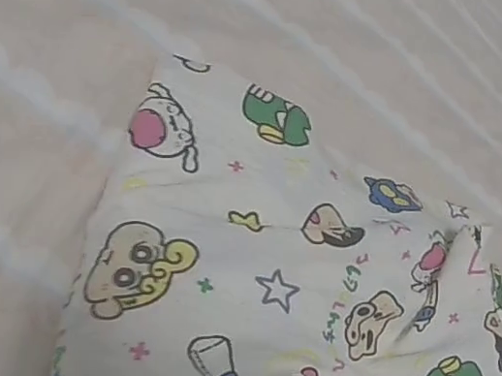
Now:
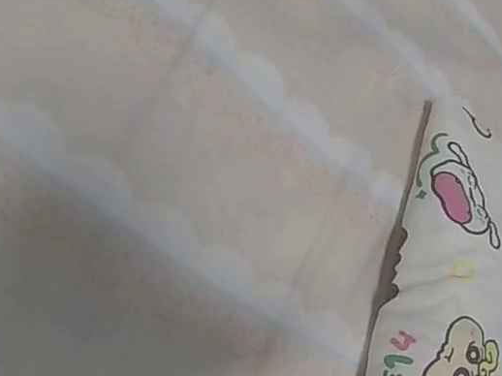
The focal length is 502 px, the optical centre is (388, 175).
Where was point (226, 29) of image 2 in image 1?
out of view
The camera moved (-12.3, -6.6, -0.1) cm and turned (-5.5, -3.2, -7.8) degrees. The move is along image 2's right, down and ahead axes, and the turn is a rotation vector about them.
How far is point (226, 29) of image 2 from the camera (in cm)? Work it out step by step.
In image 1: out of view, so can't triangulate
Depth by eye ~ 19.9 cm
